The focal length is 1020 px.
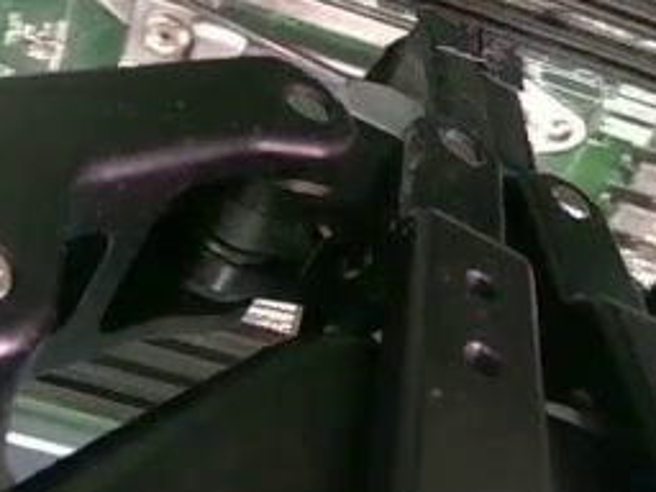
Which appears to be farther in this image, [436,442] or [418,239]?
[418,239]

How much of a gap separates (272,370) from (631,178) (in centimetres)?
14.4

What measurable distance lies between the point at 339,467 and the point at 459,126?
0.058 metres

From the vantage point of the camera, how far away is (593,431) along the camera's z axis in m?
0.093

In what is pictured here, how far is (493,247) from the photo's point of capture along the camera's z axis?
0.323 ft

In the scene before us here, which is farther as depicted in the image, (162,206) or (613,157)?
(613,157)

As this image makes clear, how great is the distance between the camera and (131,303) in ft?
0.341

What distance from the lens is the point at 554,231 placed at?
0.115 m

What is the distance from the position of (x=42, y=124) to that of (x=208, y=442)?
0.032 meters

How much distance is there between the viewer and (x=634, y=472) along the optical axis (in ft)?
0.279

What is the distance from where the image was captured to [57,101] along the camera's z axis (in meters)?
0.090

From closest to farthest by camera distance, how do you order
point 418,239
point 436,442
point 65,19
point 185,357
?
point 436,442
point 418,239
point 65,19
point 185,357

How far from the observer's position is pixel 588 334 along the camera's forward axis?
3.92 inches

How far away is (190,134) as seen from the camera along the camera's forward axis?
96mm

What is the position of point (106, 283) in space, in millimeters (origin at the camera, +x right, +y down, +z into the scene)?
(-20, 3, 96)

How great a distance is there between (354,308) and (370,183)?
1.7 cm

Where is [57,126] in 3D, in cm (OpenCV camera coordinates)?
(-2.3, -1.0, 8.8)

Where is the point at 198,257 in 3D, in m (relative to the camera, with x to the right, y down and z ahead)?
(-0.013, 0.001, 0.107)

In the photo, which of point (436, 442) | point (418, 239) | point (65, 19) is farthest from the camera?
point (65, 19)

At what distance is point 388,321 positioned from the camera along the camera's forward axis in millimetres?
89
